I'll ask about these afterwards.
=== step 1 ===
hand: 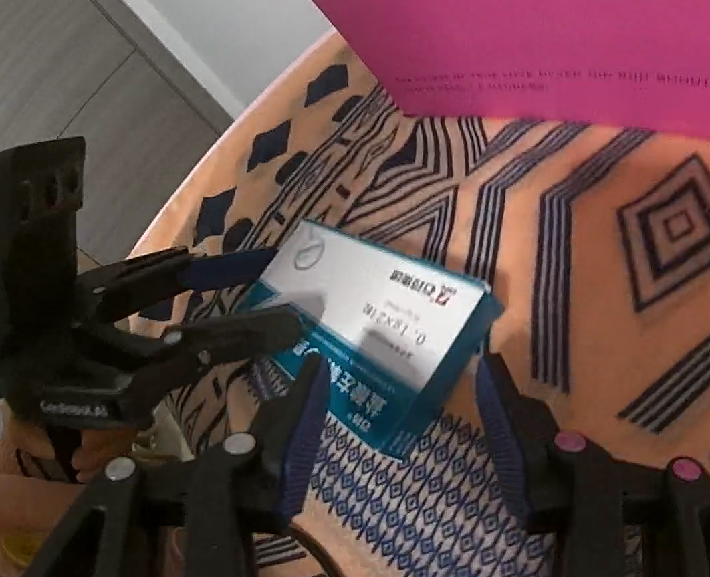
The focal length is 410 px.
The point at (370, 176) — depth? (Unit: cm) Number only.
23.0
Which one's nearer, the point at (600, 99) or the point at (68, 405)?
point at (68, 405)
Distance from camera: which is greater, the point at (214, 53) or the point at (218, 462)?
point at (214, 53)
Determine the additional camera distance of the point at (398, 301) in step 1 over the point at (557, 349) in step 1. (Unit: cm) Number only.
2.6
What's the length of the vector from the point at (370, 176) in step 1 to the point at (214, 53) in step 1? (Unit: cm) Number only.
117.0
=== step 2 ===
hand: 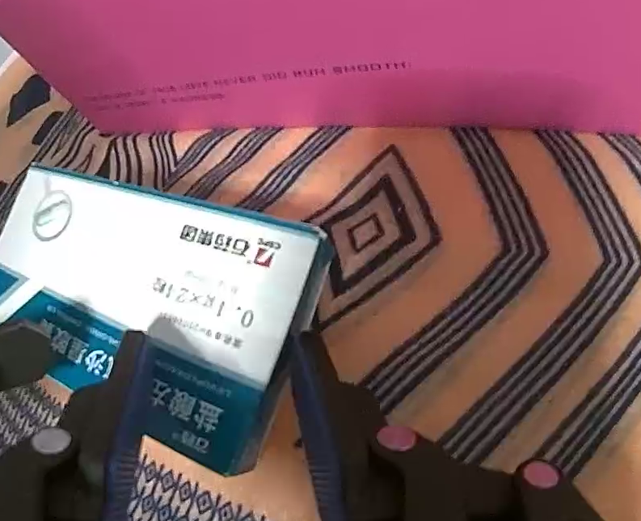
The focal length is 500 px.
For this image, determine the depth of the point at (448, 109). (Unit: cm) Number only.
16.8
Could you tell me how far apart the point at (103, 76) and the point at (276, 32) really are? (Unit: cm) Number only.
10.3
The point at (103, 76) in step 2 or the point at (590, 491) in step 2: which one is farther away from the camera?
point at (103, 76) in step 2
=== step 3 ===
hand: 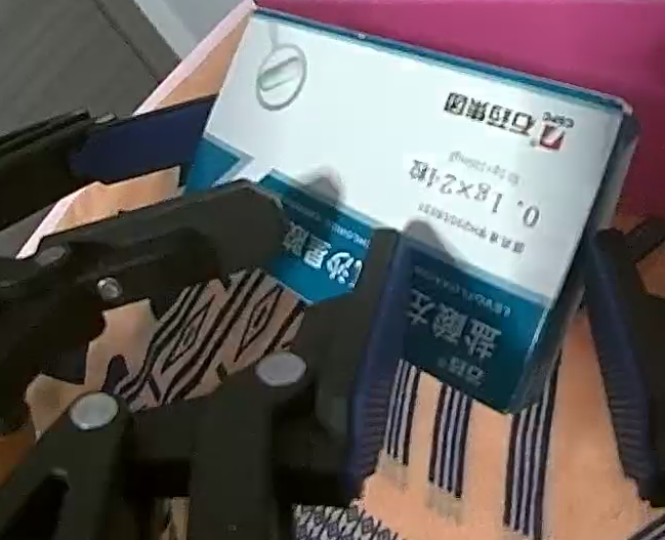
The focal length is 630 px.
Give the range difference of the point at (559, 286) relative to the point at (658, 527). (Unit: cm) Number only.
-4.2
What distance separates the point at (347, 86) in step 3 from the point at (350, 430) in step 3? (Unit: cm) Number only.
9.4
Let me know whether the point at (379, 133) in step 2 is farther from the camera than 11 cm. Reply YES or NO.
YES
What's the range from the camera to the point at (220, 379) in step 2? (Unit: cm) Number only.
12.0
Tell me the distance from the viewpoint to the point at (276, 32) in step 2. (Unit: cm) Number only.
15.7
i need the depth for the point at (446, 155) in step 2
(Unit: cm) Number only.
16.8
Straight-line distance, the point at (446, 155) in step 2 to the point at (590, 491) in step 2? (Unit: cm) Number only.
11.7
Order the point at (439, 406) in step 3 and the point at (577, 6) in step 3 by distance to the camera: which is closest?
point at (577, 6) in step 3
